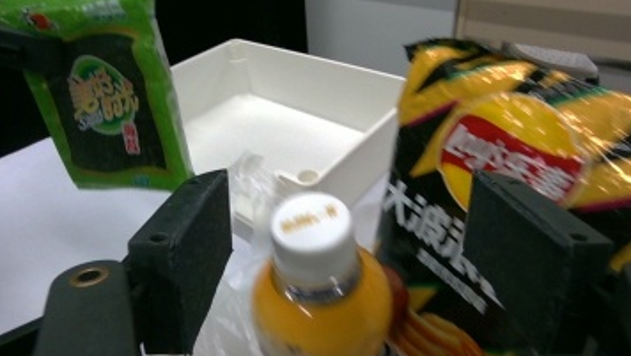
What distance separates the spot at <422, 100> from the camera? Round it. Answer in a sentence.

It's roughly 0.20 m from the lens.

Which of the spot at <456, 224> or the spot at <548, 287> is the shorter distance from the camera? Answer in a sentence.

The spot at <548, 287> is closest.

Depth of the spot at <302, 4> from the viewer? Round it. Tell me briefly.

Around 1.63 m.

